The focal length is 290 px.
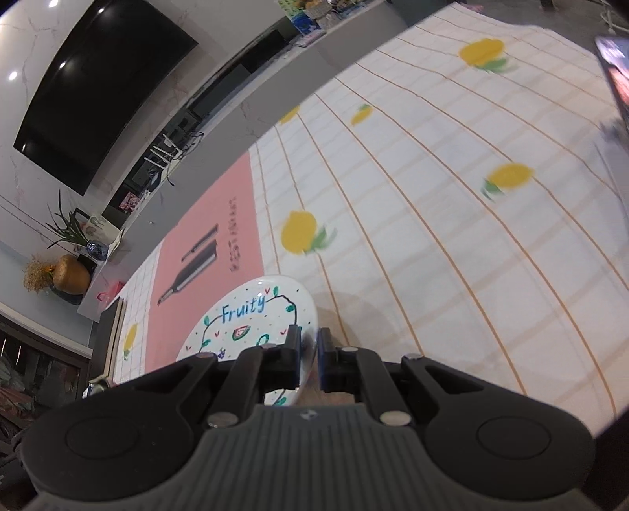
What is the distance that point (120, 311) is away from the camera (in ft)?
1.93

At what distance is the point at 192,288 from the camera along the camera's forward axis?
0.41 meters

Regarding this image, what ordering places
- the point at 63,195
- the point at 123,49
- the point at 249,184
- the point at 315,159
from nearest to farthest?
the point at 315,159
the point at 249,184
the point at 123,49
the point at 63,195

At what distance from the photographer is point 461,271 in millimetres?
189

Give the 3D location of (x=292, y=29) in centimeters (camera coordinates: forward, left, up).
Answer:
(125.9, 10.2, 131.9)

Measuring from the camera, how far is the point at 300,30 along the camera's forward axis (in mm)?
1216

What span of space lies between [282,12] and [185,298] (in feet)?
5.14

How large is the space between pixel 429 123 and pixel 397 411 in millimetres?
304

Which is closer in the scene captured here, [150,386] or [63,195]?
[150,386]

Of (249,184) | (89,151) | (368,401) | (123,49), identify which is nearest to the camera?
(368,401)

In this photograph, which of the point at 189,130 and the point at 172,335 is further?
the point at 189,130

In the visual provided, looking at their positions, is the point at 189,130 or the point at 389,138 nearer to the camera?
the point at 389,138

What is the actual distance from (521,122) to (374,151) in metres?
0.17

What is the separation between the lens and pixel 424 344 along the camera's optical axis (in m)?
0.18

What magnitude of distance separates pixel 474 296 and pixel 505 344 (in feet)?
0.13

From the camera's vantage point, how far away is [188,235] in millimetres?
520

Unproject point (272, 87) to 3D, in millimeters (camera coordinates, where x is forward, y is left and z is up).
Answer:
(1238, 188, 861)

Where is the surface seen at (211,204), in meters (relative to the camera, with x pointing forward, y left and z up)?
(0.519, 0.185, 0.111)

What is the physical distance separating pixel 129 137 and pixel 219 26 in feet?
2.72

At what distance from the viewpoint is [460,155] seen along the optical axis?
231 millimetres

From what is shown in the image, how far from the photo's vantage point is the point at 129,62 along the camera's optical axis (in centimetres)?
101.8

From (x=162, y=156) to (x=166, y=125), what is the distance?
0.19 meters

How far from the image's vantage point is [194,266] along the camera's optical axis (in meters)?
0.44
